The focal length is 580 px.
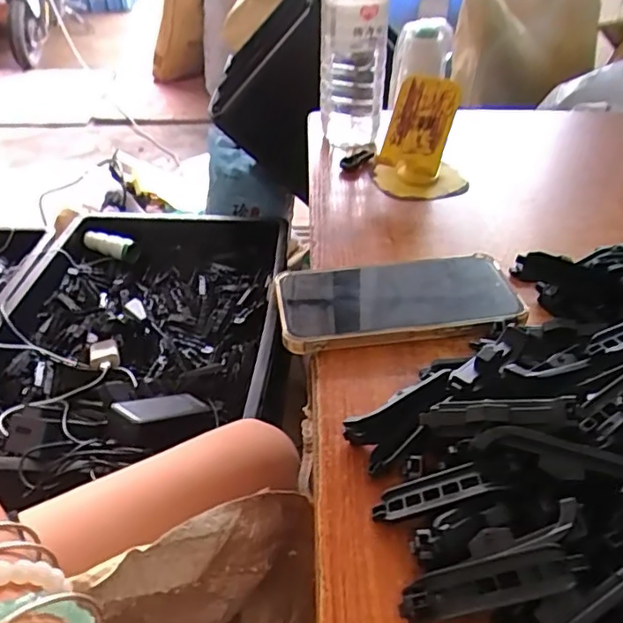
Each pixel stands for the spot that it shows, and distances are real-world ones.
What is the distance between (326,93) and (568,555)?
537 millimetres

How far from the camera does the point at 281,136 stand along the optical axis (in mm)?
928

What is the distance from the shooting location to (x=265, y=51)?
989 mm

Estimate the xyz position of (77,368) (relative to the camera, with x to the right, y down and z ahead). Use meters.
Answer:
(-0.342, 0.083, 0.853)

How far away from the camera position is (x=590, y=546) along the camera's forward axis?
244 mm

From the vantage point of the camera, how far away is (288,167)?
1014 mm

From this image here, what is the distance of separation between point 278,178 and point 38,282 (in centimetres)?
46.0

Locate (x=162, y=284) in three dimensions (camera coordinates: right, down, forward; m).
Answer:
(-0.263, -0.048, 1.033)

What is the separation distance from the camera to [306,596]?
0.360 metres

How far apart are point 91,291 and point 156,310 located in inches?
4.78

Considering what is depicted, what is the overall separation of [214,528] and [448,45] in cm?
57.3

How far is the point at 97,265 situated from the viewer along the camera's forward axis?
1.070 m

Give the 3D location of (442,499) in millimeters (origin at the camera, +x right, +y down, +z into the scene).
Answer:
(62, 89, 276)

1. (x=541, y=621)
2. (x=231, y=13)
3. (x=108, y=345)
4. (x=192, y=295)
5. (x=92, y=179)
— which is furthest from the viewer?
(x=231, y=13)

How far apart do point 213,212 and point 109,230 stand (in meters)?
0.208

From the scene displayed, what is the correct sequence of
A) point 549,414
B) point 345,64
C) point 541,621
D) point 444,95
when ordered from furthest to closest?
point 345,64 → point 444,95 → point 549,414 → point 541,621

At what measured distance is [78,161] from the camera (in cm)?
211.1

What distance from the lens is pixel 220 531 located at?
0.316 meters

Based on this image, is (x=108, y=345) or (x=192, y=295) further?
(x=192, y=295)

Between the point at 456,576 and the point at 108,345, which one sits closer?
the point at 456,576

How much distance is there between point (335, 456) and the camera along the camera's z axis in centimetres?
32.2

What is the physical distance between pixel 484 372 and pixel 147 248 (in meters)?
0.904
